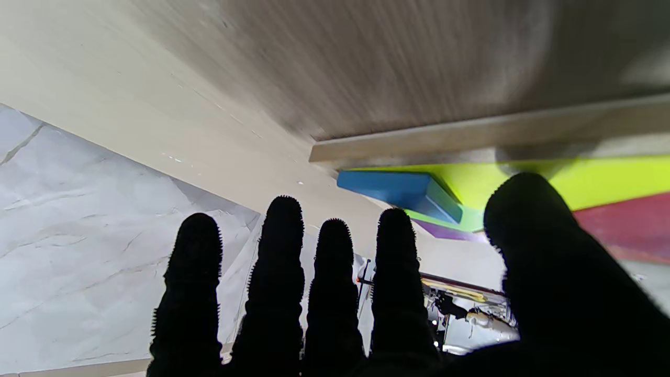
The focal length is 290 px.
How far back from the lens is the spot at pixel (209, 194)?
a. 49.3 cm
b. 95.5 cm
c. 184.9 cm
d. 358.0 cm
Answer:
a
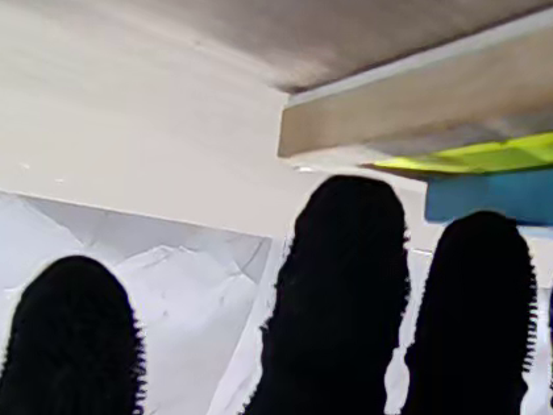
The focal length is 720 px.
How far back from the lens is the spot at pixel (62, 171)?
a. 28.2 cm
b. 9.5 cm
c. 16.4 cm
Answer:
a
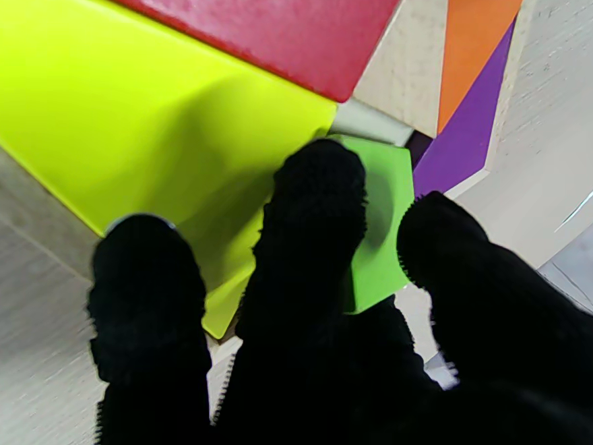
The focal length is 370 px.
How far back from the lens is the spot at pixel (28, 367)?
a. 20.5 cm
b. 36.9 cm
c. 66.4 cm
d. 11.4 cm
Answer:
d
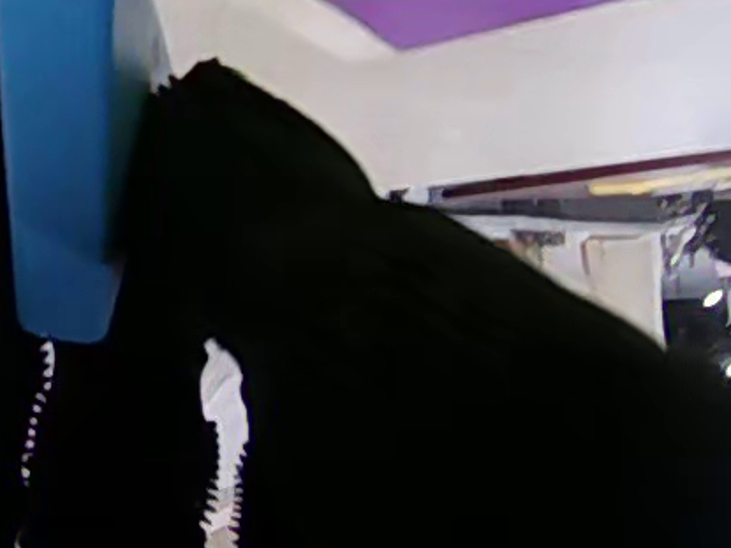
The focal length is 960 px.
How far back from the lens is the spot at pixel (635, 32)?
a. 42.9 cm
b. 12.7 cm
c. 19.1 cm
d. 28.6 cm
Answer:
d
